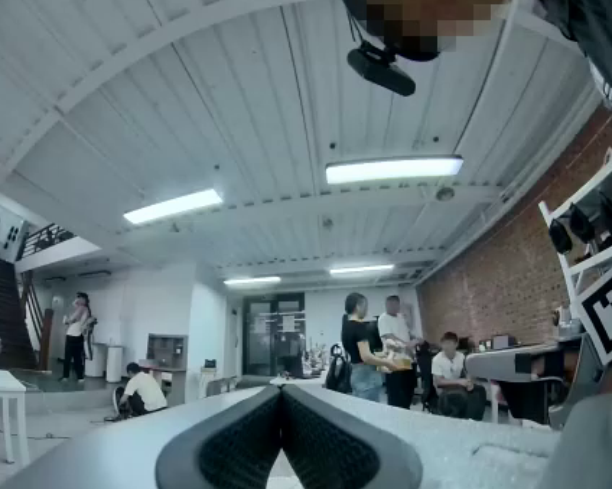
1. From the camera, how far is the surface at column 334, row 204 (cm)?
270.3 cm
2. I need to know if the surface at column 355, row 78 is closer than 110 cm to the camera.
no
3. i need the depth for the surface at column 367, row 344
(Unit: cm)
169.4 cm
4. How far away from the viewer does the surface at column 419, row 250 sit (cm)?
443.5 cm
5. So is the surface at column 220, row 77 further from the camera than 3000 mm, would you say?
no
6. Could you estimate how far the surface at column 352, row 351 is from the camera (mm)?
1778 mm
